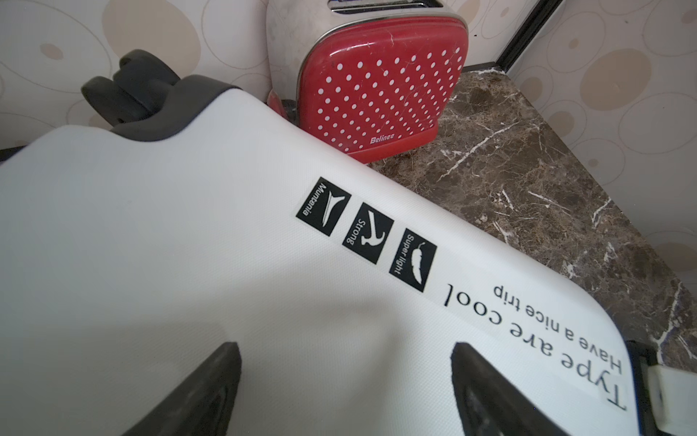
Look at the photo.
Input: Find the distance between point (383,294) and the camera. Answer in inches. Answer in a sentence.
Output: Point (383,294) appears at a camera distance of 5.0 in.
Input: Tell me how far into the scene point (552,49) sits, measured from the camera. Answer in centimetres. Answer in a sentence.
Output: The distance between the lens and point (552,49) is 57.0 cm.
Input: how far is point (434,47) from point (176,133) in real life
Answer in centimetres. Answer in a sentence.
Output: Point (434,47) lies at a distance from point (176,133) of about 29.3 cm.
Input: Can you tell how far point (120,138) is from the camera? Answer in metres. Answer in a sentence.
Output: In this image, the depth of point (120,138) is roughly 0.138 m.
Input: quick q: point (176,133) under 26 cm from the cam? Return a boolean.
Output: true
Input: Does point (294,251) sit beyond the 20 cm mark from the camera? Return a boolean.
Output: false
